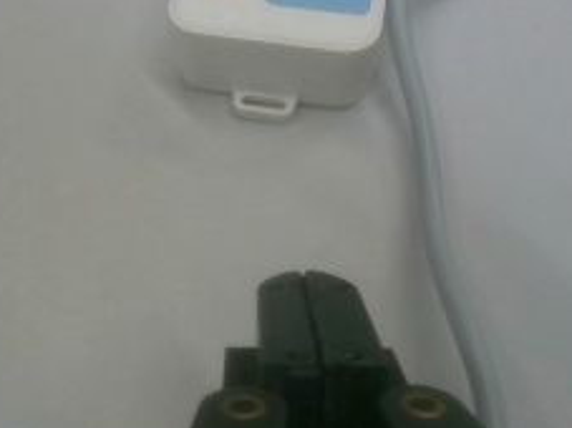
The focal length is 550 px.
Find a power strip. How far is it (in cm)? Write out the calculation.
Pixel: (283, 36)
Edge pixels: (175, 46), (381, 46)
Size in pixels = 381 - 175 = 206 px
Physical size: about 6.8 cm
Distance from the camera = focal length * physical size / size in pixels = 550 * 6.8 / 206 = 18.2 cm
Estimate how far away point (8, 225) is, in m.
0.182
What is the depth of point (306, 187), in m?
0.186
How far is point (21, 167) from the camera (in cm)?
19.0
